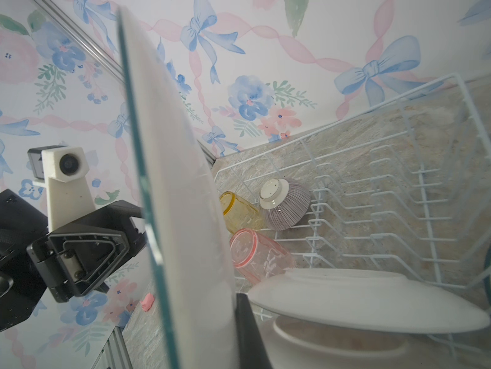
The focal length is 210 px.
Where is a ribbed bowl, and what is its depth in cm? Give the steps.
Location: (284, 215)
Endpoints: (267, 226), (304, 187)
Size in pixels = sqrt((304 - 267)**2 + (226 - 187)**2) = 54 px
Physical size ~ 10.2 cm
Depth = focal length * physical size / size in pixels = 210 * 10.2 / 54 = 39.7 cm
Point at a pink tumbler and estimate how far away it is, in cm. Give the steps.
Location: (262, 259)
Endpoints: (242, 274), (274, 240)
Size in pixels = sqrt((274 - 242)**2 + (274 - 240)**2) = 47 px
Physical size ~ 7.2 cm
Depth = focal length * physical size / size in pixels = 210 * 7.2 / 47 = 32.2 cm
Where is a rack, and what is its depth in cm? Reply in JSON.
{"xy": [400, 170], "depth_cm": 34.0}
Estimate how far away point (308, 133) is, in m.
0.579
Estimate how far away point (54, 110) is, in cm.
67.6
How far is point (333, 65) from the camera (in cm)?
44.2
